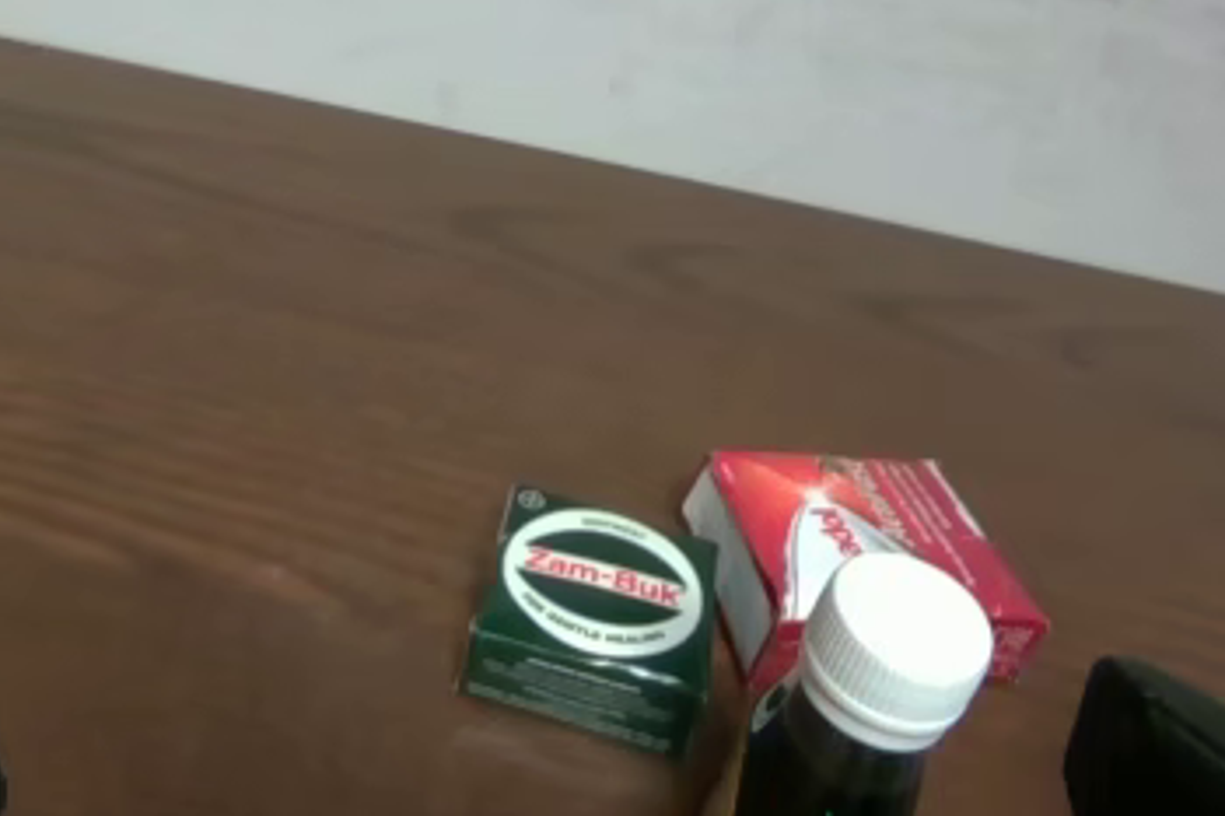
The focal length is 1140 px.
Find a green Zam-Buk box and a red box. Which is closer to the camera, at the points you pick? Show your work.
Green Zam-Buk box: pixel (593, 618), depth ≈ 29.7 cm
Red box: pixel (796, 509), depth ≈ 33.5 cm
Comparison: 29.7 < 33.5
Answer: green Zam-Buk box
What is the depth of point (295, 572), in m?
0.33
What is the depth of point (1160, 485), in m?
0.45
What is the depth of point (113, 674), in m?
0.29
